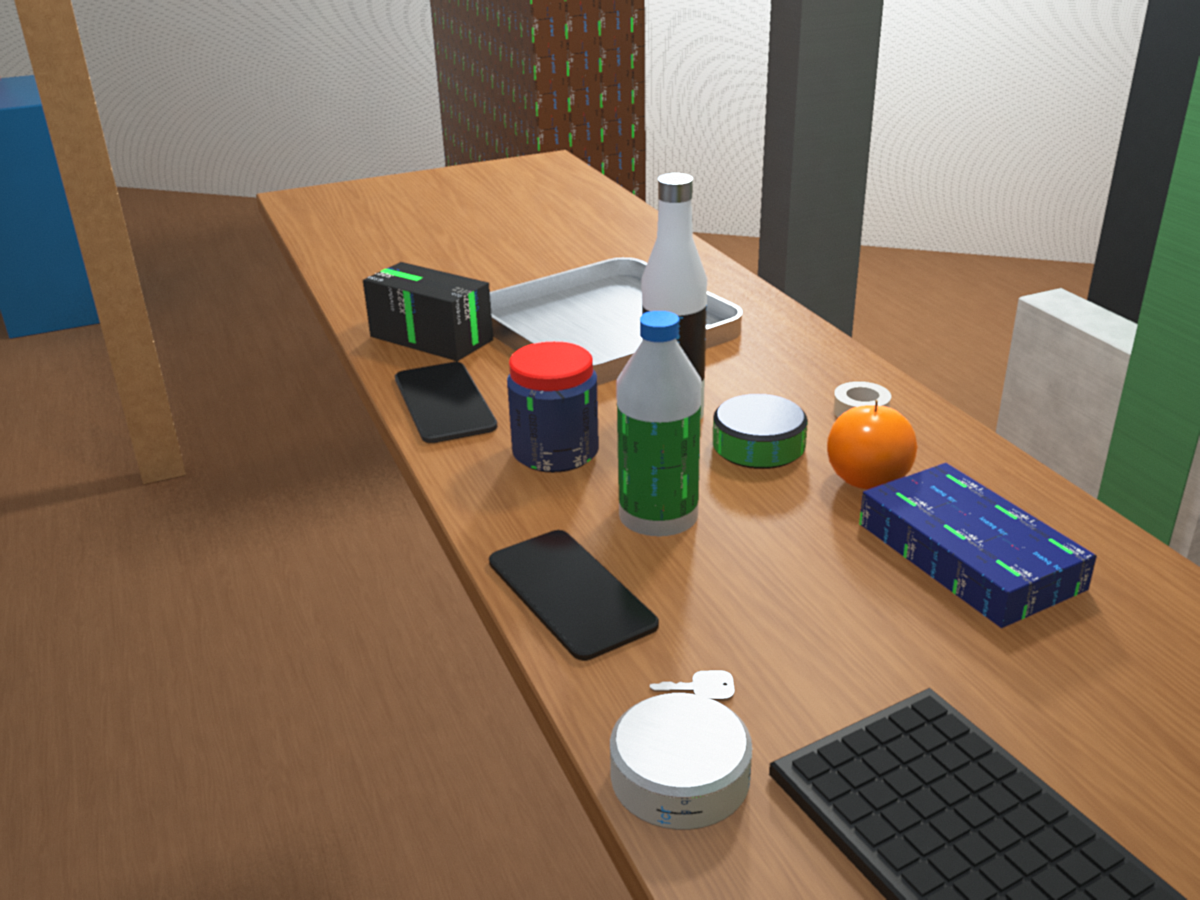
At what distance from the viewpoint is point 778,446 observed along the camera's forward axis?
99.7cm

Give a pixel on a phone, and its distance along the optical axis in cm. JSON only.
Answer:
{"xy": [445, 402], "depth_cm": 111.9}

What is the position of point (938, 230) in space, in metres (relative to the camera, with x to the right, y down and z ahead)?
(1.108, -0.719, 3.728)

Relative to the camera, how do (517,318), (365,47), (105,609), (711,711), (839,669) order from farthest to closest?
1. (365,47)
2. (105,609)
3. (517,318)
4. (839,669)
5. (711,711)

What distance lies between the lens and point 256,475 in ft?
8.61

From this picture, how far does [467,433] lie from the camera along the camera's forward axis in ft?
3.51

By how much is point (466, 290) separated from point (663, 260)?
11.01 inches

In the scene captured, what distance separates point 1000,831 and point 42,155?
3.23 metres

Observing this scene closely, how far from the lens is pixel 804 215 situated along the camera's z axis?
7.274ft

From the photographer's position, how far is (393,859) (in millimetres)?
1671

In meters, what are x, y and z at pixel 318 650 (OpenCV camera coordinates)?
(-0.515, 0.367, 2.083)

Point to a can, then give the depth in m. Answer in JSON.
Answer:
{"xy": [680, 761], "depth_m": 0.664}

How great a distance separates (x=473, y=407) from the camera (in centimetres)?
110.8

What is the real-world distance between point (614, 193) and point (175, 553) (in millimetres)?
1266

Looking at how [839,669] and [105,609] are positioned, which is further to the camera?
[105,609]

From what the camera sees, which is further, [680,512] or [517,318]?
[517,318]

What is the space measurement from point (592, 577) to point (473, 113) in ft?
7.32

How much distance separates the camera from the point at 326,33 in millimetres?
4023

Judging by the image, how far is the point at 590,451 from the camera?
3.334 ft
